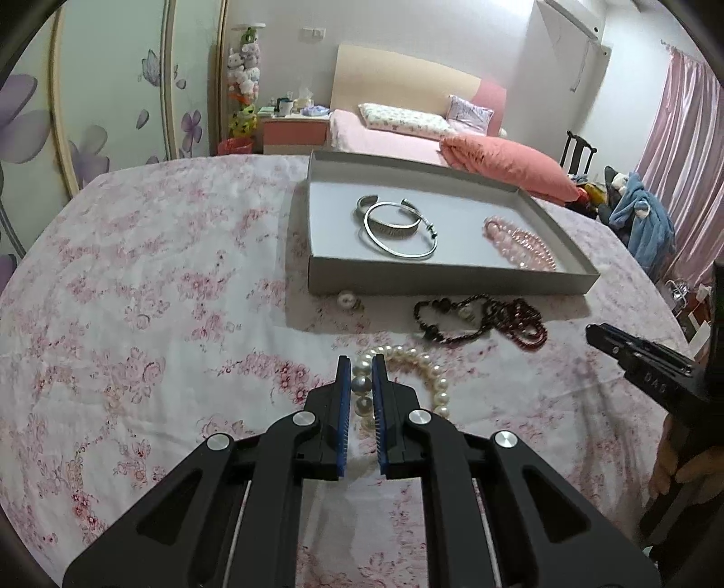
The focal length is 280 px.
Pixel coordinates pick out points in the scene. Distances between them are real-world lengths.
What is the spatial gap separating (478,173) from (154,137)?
1580 mm

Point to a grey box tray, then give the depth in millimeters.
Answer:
(435, 276), 198 millimeters

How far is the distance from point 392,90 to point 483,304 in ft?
7.123

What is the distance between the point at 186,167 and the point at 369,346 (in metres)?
0.369

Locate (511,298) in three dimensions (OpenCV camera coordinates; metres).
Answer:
(0.139, 0.004, 0.232)

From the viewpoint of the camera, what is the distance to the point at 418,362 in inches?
6.78

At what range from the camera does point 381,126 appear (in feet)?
5.128

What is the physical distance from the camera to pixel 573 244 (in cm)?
28.3

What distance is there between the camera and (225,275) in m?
0.196

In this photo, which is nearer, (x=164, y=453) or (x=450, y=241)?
(x=164, y=453)

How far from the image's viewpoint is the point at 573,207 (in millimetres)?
1792

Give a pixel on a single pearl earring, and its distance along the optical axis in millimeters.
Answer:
(346,299), 192 millimeters

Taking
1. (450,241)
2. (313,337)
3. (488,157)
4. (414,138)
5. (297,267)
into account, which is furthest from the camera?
(414,138)

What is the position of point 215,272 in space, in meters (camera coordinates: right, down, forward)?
(-0.113, -0.017, 0.196)

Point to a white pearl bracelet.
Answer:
(430, 376)

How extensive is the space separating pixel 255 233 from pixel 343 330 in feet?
0.413

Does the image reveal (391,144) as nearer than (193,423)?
No

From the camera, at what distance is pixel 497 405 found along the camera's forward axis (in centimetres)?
15.9

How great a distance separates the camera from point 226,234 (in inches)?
8.96

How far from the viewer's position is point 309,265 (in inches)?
6.95
